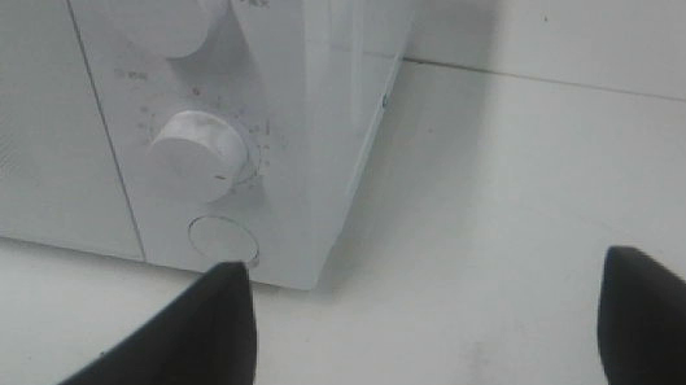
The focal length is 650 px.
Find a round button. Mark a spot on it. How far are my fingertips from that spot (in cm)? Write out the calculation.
Where the fingertips would meet: at (416, 300), depth ≈ 12.0 cm
Round button: at (222, 237), depth ≈ 31.1 cm
Forward = object depth - fingertip depth = 31.1 - 12.0 = 19.1 cm
Right of the fingertips ≈ -9.3 cm
Down from the fingertips ≈ 1.9 cm
Distance = √(forward² + right² + down²) = √(19.1² + (-9.3)² + 1.9²) = 21.3 cm
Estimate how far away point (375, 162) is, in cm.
43.1
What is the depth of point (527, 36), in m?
0.569
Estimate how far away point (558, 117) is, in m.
0.492
